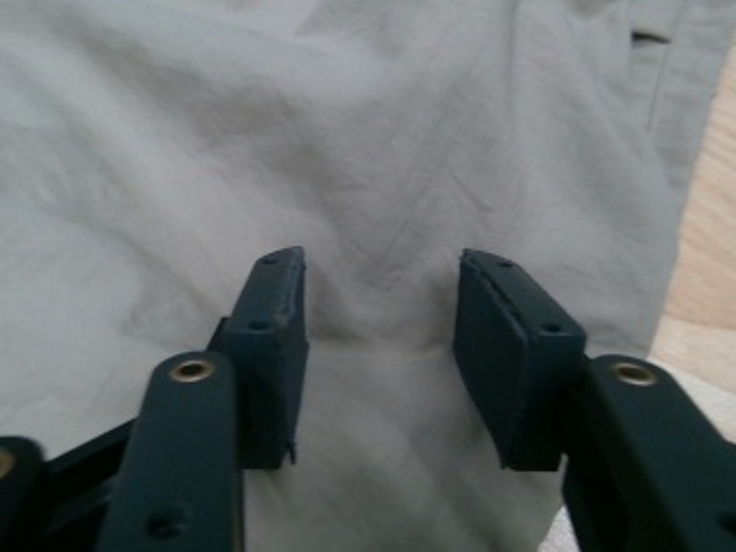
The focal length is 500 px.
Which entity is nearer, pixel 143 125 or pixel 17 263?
pixel 17 263

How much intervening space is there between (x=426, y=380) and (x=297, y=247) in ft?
0.121

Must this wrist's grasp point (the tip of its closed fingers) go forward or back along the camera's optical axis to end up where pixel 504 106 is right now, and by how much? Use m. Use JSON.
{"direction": "forward", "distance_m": 0.025}

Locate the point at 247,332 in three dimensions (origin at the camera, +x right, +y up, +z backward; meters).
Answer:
(-0.017, -0.008, -0.071)

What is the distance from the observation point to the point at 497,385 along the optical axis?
8.2 centimetres

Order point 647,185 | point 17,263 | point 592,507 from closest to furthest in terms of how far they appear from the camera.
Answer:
1. point 592,507
2. point 17,263
3. point 647,185

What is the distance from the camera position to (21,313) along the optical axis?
9.6 centimetres

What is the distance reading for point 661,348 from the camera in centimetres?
11.1

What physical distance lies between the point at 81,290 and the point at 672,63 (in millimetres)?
182

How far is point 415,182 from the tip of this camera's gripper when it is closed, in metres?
0.031

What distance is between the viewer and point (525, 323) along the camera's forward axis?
75 mm

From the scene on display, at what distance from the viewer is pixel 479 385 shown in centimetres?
9.0

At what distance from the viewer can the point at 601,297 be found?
10.4 centimetres

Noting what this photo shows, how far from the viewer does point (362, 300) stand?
0.103m

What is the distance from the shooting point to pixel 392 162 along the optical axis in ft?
0.406

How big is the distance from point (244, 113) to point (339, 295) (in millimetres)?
59

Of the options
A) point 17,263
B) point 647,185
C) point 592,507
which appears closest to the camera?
point 592,507

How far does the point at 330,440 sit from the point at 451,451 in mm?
22

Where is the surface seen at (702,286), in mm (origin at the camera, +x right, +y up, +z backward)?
(81, -3, -125)

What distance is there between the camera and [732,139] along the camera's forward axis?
15.1cm

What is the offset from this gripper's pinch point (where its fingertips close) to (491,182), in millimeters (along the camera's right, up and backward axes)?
(27, 29, -10)

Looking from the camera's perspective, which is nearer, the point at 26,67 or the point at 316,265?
the point at 316,265

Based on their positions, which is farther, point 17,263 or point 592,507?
point 17,263

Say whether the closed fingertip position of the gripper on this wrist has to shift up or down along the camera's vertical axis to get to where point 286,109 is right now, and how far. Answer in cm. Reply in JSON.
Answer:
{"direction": "up", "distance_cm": 4.9}

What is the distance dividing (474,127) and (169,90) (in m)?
0.083

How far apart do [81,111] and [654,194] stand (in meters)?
0.145

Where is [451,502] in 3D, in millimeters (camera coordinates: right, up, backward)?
(15, -40, -88)
